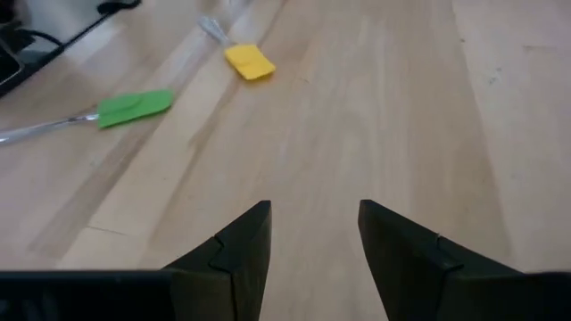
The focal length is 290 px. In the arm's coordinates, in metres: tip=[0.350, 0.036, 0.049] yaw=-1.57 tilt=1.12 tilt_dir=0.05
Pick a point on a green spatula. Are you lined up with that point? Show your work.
Green spatula: at (123, 108)
Where the gripper would land if it went straight down: (318, 268)
Offset right in the image ≈ -0.150 m
Offset up in the image ≈ 0.135 m
Image right, in the arm's axes = (cos(yaw), sin(yaw)) = (cos(-1.57), sin(-1.57)) = (0.001, -1.000)
Image up, in the arm's axes = (-sin(yaw), cos(yaw)) = (1.000, 0.001)
Move = offset right * image right + offset up * image up = -0.150 * (0.001, -1.000) + 0.135 * (1.000, 0.001) = (0.135, 0.150) m
Goal = tip + move = (0.350, 0.036) + (0.135, 0.150) = (0.485, 0.186) m
Length of the move = sqrt(0.135^2 + 0.150^2) = 0.202 m
Lined up (within 0.02 m)? 0.202 >= 0.02, so no
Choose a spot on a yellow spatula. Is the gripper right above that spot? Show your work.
Yellow spatula: at (252, 65)
Where the gripper would land if it went straight down: (318, 268)
Offset right in the image ≈ -0.045 m
Offset up in the image ≈ 0.184 m
Image right, in the arm's axes = (cos(yaw), sin(yaw)) = (cos(-1.57), sin(-1.57)) = (0.001, -1.000)
Image up, in the arm's axes = (-sin(yaw), cos(yaw)) = (1.000, 0.001)
Move = offset right * image right + offset up * image up = -0.045 * (0.001, -1.000) + 0.184 * (1.000, 0.001) = (0.184, 0.045) m
Goal = tip + move = (0.350, 0.036) + (0.184, 0.045) = (0.534, 0.081) m
Length of the move = sqrt(0.184^2 + 0.045^2) = 0.189 m
Lined up (within 0.02 m)? 0.189 >= 0.02, so no
